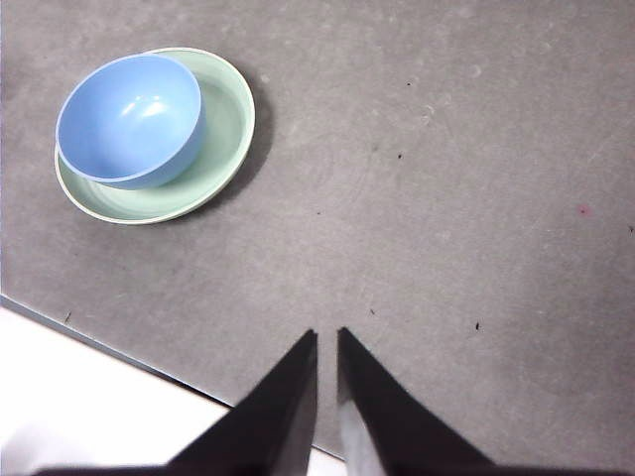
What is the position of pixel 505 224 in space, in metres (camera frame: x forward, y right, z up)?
(0.380, 0.153, 0.010)

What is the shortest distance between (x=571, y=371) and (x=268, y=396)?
0.32 meters

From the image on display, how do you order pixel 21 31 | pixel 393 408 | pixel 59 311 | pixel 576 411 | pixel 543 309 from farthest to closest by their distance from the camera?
pixel 21 31 > pixel 59 311 > pixel 543 309 > pixel 576 411 > pixel 393 408

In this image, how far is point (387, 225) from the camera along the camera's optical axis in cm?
39.3

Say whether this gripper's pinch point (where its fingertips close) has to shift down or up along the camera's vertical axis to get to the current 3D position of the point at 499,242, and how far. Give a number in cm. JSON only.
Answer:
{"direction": "up", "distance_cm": 2.5}

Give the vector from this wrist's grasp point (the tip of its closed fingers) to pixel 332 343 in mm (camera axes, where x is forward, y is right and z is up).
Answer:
(236, 5, -56)

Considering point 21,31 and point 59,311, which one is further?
point 21,31

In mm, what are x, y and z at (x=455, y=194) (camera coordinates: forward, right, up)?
(397, 115, 37)

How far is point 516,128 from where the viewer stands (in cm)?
41.5

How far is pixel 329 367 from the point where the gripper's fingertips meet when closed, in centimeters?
24.0

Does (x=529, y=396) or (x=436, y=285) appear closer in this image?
(x=529, y=396)

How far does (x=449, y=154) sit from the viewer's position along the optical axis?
0.41 metres

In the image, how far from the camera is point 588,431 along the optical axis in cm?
31.4

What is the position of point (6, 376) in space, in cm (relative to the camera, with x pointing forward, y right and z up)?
(37.9, -27.1, -11.9)

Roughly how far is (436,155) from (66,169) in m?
0.35

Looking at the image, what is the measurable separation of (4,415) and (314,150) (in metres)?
0.35

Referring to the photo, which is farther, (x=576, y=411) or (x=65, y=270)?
(x=65, y=270)

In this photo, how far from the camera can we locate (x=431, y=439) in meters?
0.07

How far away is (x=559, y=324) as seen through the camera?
344 mm

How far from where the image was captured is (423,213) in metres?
0.39

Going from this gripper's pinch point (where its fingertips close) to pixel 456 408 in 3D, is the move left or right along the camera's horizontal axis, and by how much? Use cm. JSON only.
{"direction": "right", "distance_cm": 9.6}

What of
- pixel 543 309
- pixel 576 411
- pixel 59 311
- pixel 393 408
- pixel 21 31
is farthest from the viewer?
pixel 21 31

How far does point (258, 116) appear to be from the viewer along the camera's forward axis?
1.497 feet

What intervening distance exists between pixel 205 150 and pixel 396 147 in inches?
7.26

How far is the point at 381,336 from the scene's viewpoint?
1.169 feet

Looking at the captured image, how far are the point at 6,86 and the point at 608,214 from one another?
0.64 m

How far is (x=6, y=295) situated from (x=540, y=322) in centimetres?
46.4
